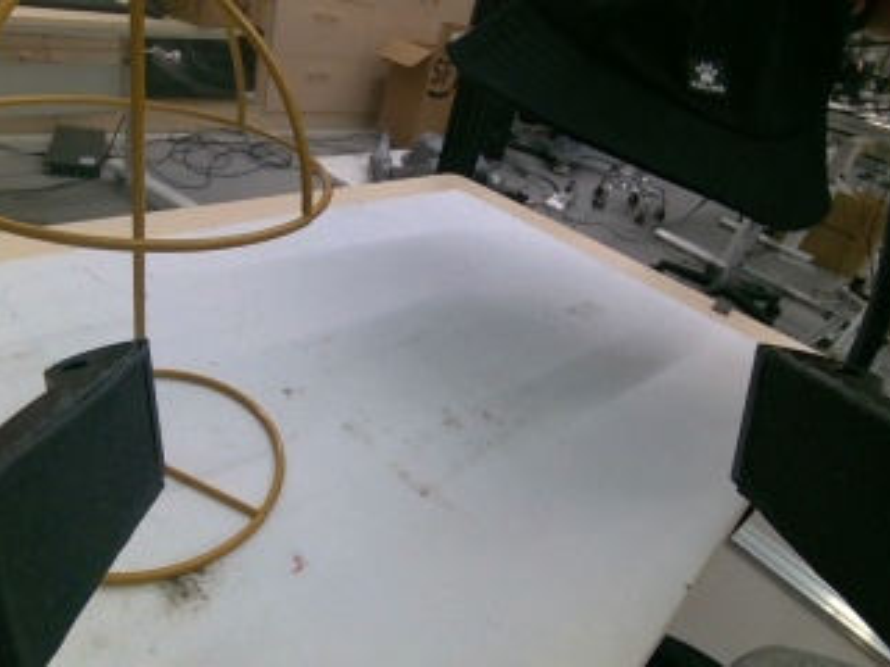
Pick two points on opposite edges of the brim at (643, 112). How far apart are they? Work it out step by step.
True size ≈ 26.9 cm
Edges: (456, 41), (825, 182)
Size in pixels = √((825 - 456)² + (182 - 41)²) = 395 px
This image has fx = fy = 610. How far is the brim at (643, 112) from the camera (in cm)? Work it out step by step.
Depth = focal length × true size / size in pixels = 610 × 26.9 / 395 = 41.5 cm
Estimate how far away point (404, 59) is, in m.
2.92
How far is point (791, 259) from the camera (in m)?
3.04
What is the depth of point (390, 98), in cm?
310.8
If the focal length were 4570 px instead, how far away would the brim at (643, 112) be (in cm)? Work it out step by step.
Depth = focal length × true size / size in pixels = 4570 × 26.9 / 395 = 311.2 cm
